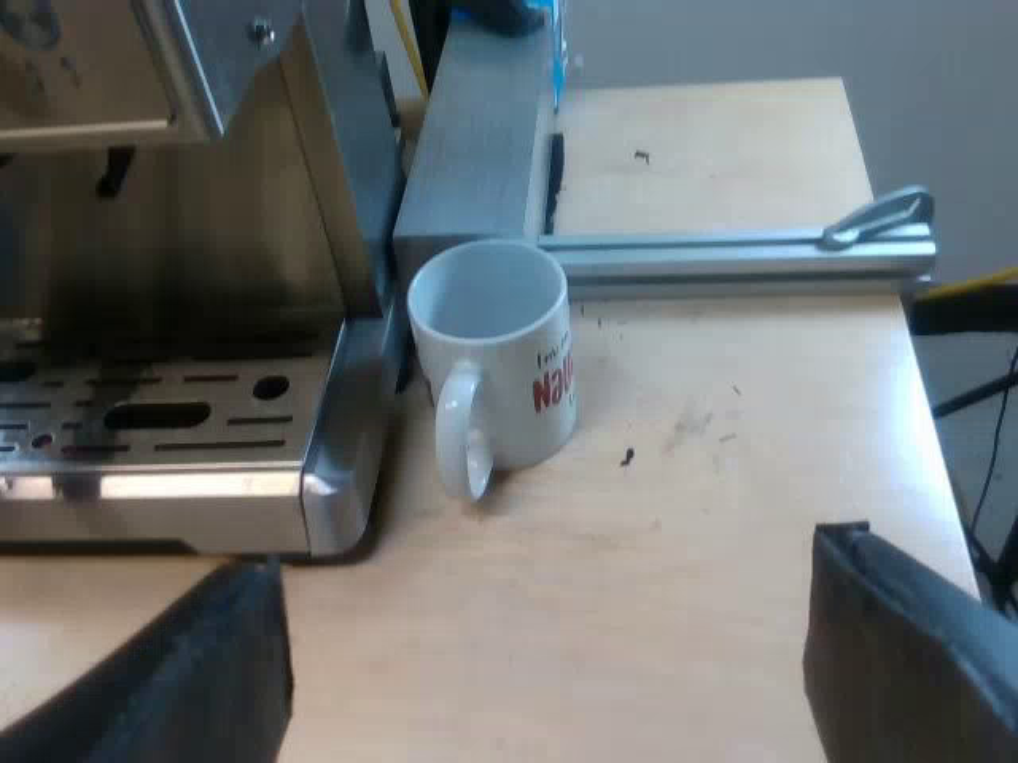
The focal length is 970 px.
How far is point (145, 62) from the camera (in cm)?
29.4
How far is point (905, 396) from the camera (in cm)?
53.2
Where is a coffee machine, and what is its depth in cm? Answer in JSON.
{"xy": [202, 325], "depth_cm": 54.6}
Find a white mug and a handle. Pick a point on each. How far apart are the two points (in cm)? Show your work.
White mug: pixel (489, 302), depth ≈ 52.3 cm
Handle: pixel (462, 441), depth ≈ 45.0 cm
Offset across the image ≈ 7.2 cm
Depth offset = 52.3 - 45.0 = 7.3 cm
Total distance = √(offset across the image² + depth offset²) = √(7.2² + 7.3²) = 10.3 cm
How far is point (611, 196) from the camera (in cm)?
69.9
